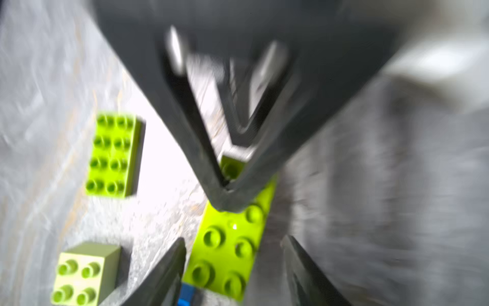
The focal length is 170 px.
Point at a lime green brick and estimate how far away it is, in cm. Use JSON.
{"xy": [226, 243], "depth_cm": 9.0}
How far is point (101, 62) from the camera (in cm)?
15.5
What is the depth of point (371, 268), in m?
0.147
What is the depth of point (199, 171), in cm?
6.7
